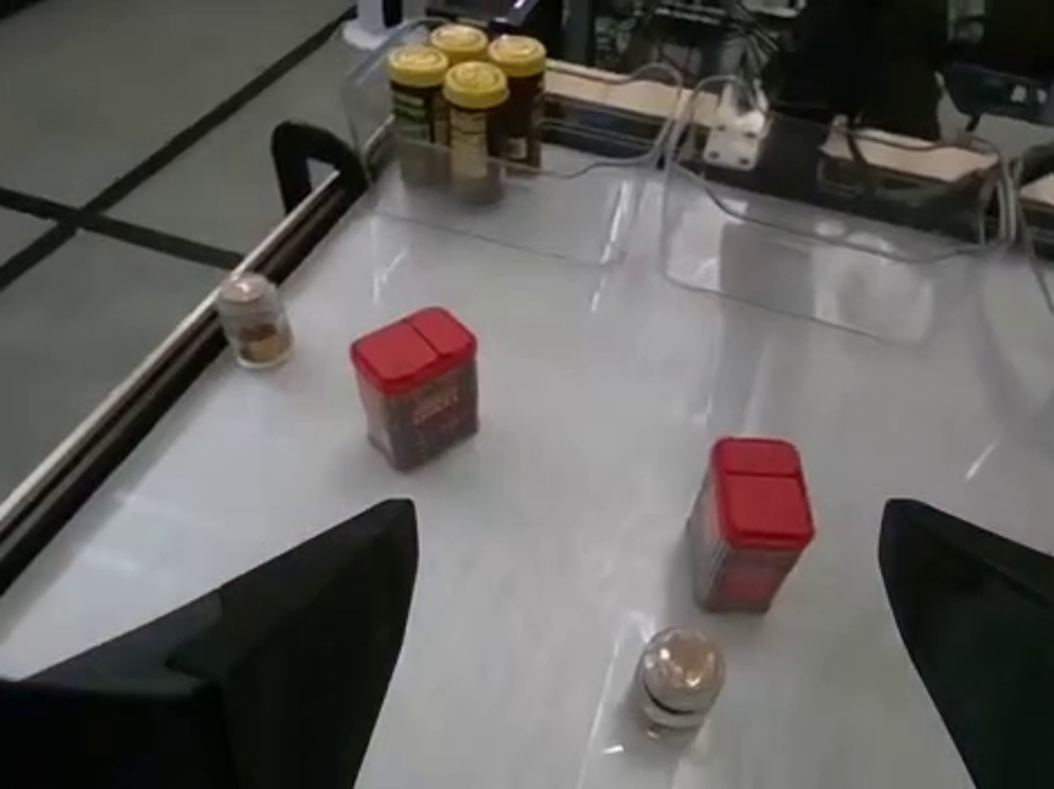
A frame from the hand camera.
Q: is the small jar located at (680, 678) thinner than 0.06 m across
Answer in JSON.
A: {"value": true}
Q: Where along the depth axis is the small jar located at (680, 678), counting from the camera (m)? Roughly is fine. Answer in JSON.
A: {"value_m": 0.33}
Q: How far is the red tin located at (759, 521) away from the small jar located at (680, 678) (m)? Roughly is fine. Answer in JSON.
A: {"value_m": 0.09}
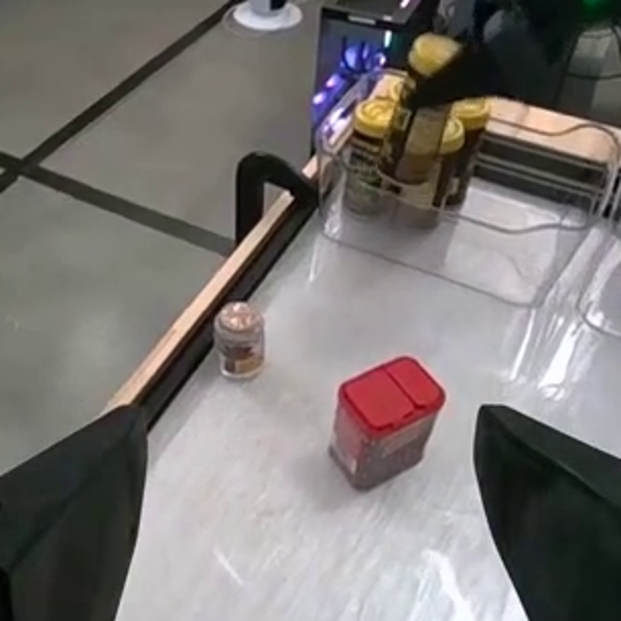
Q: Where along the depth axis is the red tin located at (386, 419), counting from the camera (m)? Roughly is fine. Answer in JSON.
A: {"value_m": 0.43}
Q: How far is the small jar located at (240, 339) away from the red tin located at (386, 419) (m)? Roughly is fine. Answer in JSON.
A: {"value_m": 0.14}
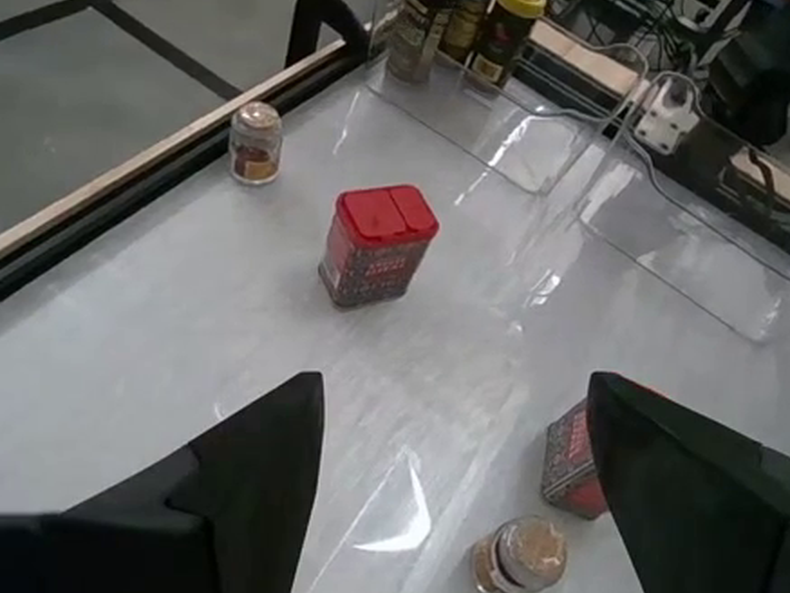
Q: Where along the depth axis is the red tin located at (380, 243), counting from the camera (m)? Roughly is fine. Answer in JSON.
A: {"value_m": 0.39}
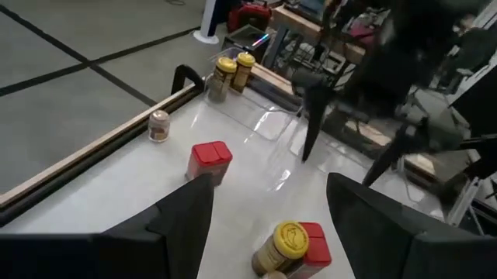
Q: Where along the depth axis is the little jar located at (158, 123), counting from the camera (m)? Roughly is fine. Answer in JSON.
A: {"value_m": 0.49}
